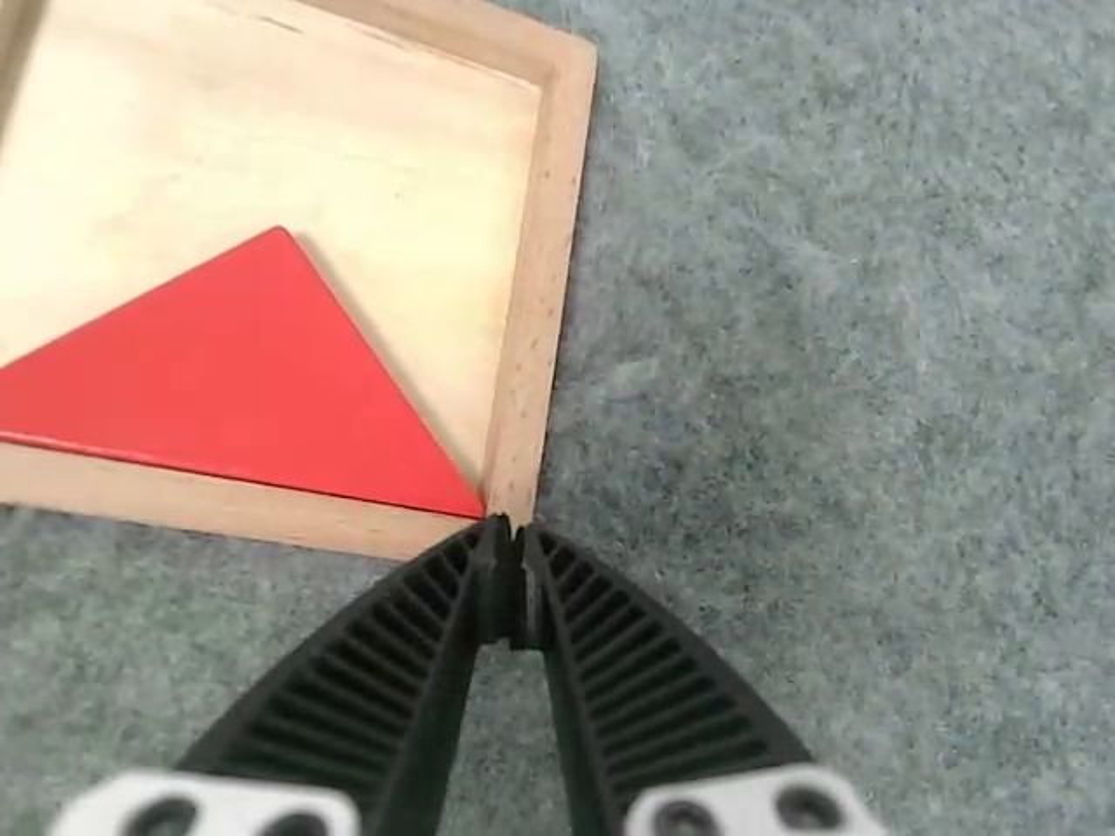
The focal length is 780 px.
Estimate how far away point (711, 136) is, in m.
0.201
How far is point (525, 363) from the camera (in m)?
0.170
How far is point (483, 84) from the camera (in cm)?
18.3
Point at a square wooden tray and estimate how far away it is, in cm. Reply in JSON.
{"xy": [547, 262], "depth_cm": 17.7}
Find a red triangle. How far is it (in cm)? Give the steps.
Position in the image: (243, 373)
Opposite edges: (235, 478), (276, 227)
Span in pixels = √((276 − 235)² + (478 − 227)²) = 254 px
Real span ≈ 5.0 cm
Distance from the camera = focal length × real span ÷ span in pixels = 780 × 5.0 ÷ 254 = 15.4 cm
